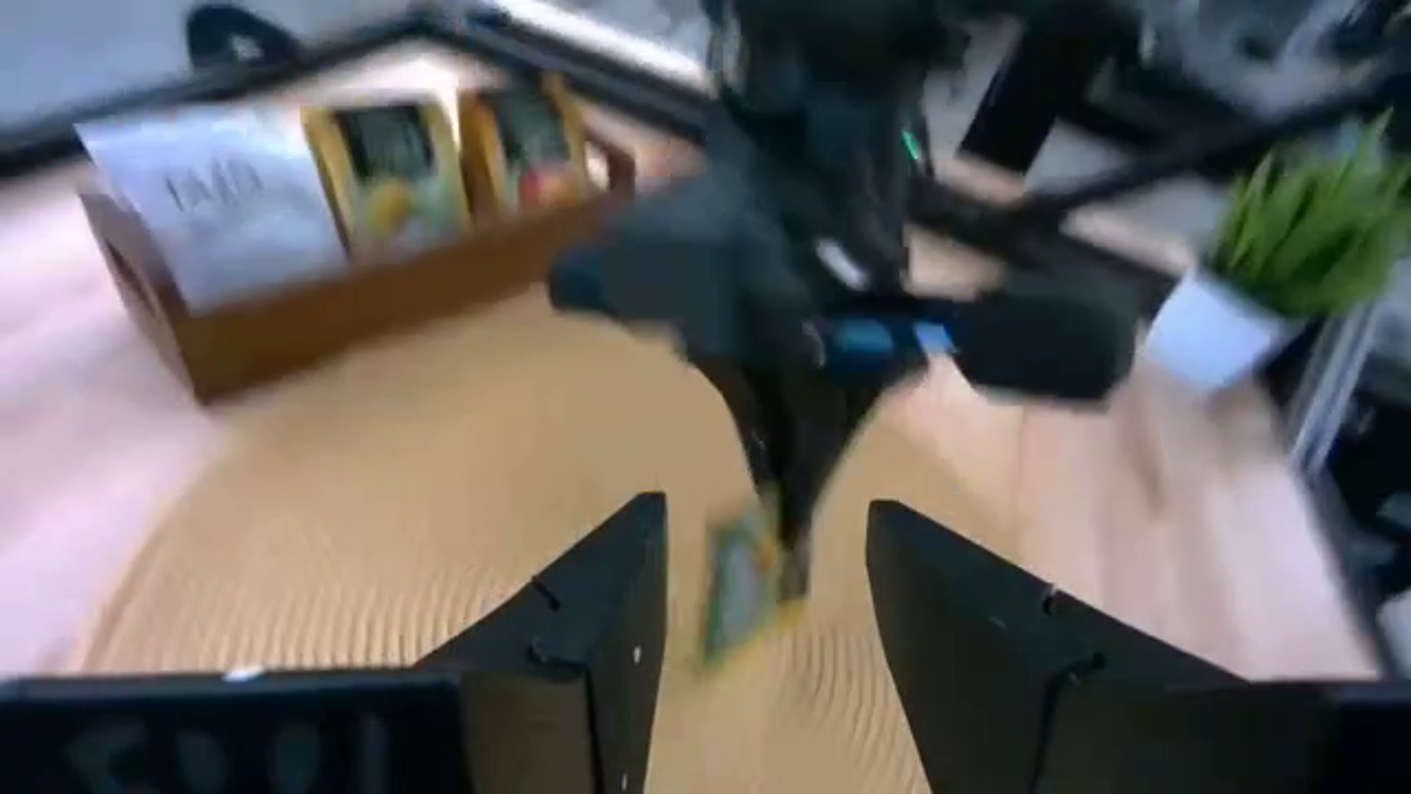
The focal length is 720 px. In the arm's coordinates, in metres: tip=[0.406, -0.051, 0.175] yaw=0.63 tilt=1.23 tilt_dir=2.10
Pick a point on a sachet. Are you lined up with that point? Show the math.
Sachet: at (739, 578)
Going straight down, the gripper lands: below the picture
Gap right in the picture: about 0.036 m
Gap up in the picture: about 0.083 m
Picture right, in the arm's axes = (cos(yaw), sin(yaw)) = (cos(0.63), sin(0.63)) = (0.808, 0.589)
Picture up, in the arm's axes = (-sin(yaw), cos(yaw)) = (-0.589, 0.808)
Move = gap right * picture right + gap up * picture up = 0.036 * (0.808, 0.589) + 0.083 * (-0.589, 0.808) = (-0.020, 0.088) m
Target = tip + move = (0.406, -0.051) + (-0.020, 0.088) = (0.386, 0.037) m
Distance to move = sqrt((-0.020)^2 + 0.088^2) = 0.090 m
Lined up (within 0.02 m)? 0.090 >= 0.02, so no
